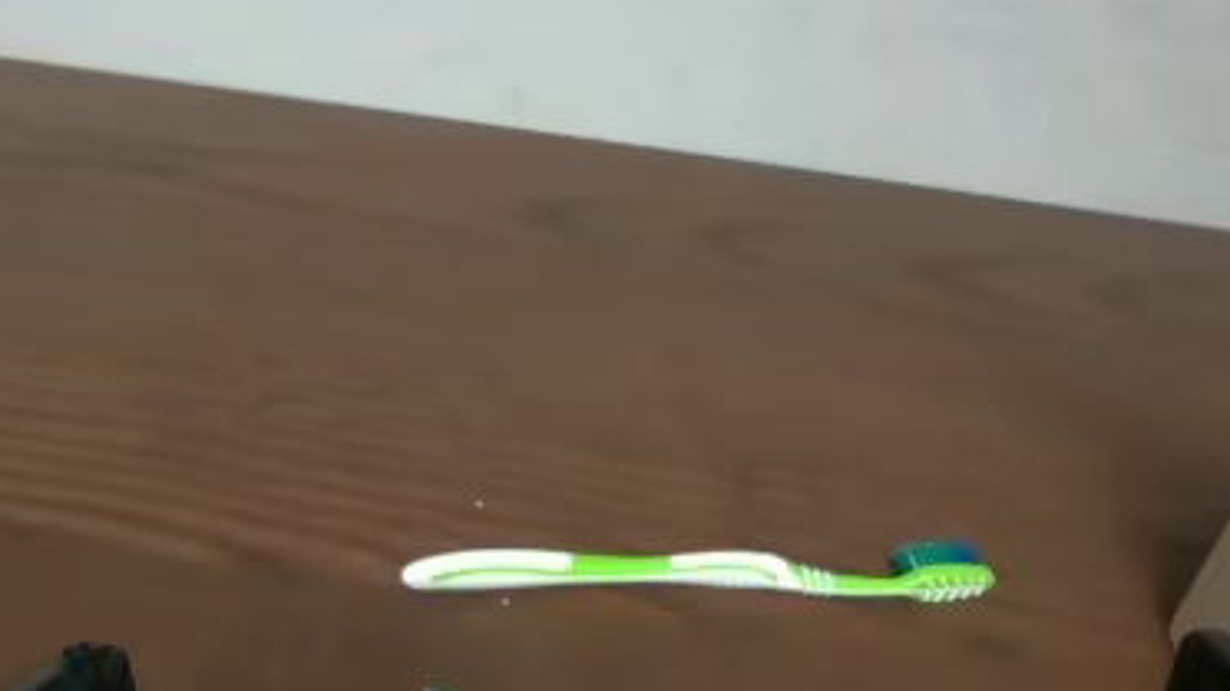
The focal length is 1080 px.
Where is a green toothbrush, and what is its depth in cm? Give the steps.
Position in the image: (937, 570)
Opposite edges: (405, 571), (990, 571)
Apparent size = 990 - 405 = 585 px
Physical size ≈ 18.8 cm
Depth = focal length * physical size / apparent size = 1080 * 18.8 / 585 = 34.7 cm
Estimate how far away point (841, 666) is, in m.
0.316
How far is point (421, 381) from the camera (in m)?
0.404
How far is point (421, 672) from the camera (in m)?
0.294
